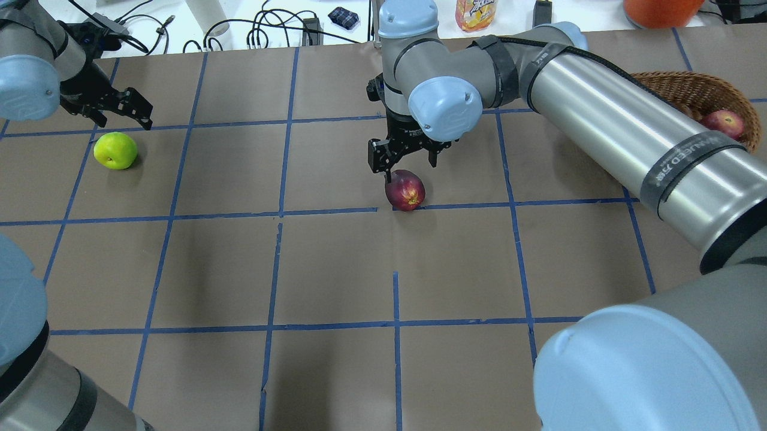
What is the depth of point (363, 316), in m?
0.80
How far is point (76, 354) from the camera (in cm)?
79.5
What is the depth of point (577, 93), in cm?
41.4
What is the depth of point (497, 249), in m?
0.84
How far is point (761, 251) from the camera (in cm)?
25.8
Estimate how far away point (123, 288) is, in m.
0.84
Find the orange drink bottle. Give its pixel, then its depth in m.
(470, 16), 1.153 m
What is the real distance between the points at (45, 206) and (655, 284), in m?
1.29
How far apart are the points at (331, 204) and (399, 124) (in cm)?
31.2
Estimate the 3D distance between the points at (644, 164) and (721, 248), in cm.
9.1
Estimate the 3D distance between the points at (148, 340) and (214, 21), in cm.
87.8
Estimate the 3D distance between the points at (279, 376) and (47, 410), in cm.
47.0
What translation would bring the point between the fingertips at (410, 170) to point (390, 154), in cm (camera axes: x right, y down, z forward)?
-3.8, -2.1, -6.2
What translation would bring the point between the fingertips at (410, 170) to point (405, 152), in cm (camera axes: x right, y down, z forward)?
-1.3, -2.2, -7.6
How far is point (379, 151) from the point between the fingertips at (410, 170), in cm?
11.2
